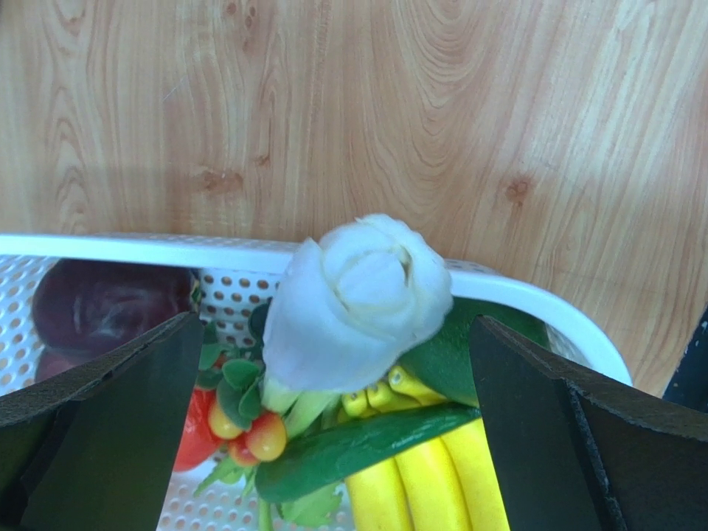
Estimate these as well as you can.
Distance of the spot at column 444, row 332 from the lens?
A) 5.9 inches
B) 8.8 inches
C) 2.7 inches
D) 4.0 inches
B
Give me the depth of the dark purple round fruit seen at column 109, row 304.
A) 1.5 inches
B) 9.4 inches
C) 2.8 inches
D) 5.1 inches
B
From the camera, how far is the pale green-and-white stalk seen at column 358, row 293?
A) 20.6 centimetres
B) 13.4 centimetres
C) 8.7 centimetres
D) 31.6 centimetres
B
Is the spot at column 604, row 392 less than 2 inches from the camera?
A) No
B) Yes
A
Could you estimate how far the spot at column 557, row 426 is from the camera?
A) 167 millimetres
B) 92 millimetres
B
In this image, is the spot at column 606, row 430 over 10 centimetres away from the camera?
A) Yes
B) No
B
